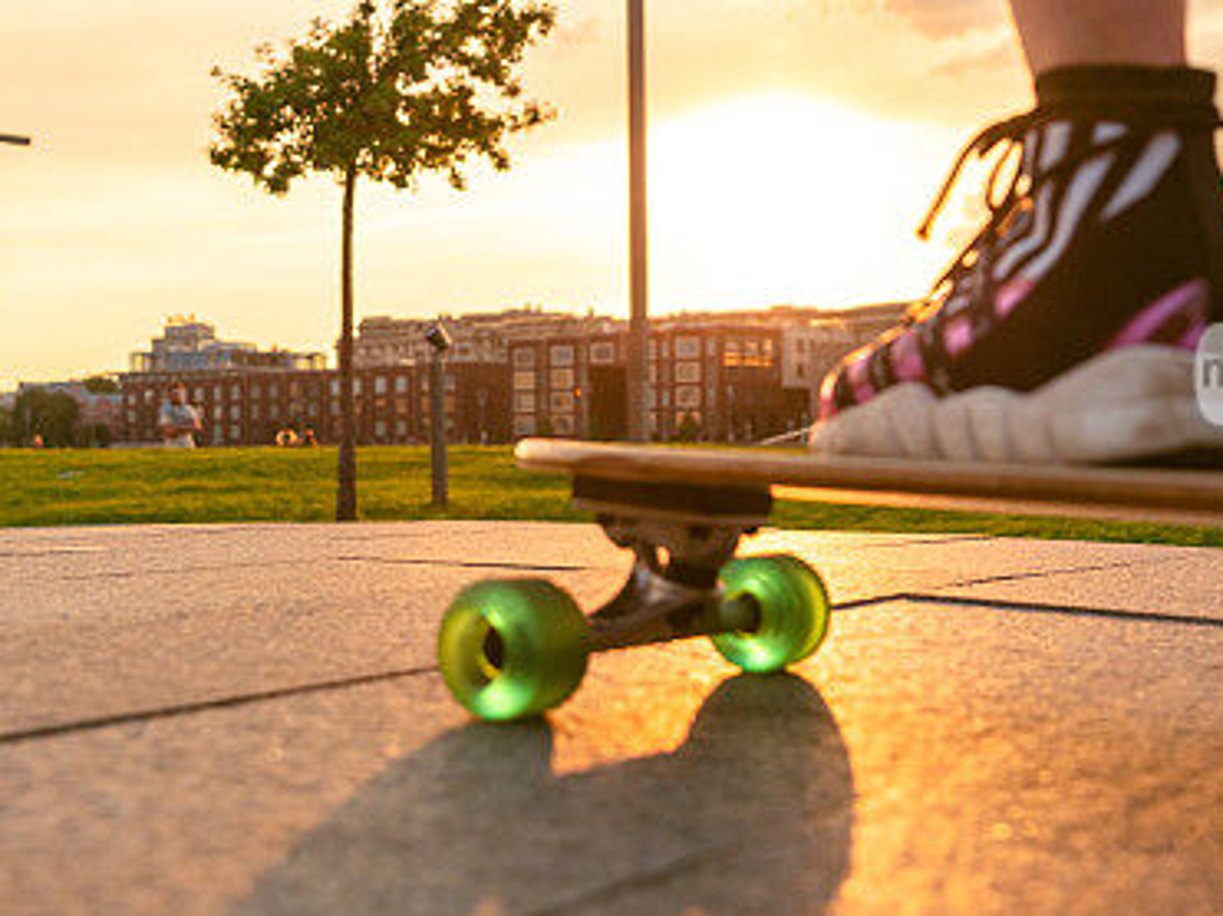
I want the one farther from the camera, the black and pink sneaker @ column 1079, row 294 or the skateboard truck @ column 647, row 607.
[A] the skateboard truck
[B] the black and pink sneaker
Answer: [A] the skateboard truck
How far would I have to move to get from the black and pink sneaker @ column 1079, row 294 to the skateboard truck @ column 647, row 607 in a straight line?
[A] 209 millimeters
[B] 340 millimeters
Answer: [B] 340 millimeters
